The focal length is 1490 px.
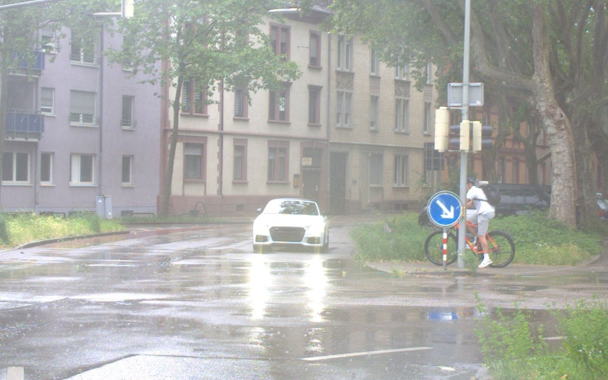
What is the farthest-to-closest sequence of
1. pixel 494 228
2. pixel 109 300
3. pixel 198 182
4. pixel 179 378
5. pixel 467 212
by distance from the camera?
pixel 198 182
pixel 494 228
pixel 467 212
pixel 109 300
pixel 179 378

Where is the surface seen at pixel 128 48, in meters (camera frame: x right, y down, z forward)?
(-7.70, -6.16, 65.20)

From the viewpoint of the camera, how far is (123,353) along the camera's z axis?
12.4 meters

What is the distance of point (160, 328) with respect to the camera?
566 inches

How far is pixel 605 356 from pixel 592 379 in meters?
0.19

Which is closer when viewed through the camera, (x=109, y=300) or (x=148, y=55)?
(x=109, y=300)

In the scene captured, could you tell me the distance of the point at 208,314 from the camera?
53.0 feet

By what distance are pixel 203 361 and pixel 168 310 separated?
456 centimetres

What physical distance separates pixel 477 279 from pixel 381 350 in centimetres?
219

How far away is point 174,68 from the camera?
239ft

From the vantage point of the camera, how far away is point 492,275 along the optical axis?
27.5 meters

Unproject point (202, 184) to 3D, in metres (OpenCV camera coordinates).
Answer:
(-5.08, -0.25, 74.86)

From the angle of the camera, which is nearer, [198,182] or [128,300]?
[128,300]

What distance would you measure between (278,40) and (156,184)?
10019 mm

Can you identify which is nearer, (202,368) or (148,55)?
(202,368)

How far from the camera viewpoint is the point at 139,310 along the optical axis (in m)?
16.5

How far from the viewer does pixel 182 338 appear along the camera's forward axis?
44.5ft

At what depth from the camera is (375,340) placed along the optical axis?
27660 mm

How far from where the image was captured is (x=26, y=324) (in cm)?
2996

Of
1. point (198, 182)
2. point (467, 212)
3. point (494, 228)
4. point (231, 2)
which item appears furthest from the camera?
point (198, 182)

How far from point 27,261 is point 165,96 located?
42.5 meters

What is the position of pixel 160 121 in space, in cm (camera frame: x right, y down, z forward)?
(-694, -329, 7199)

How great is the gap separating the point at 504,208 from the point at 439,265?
318 centimetres
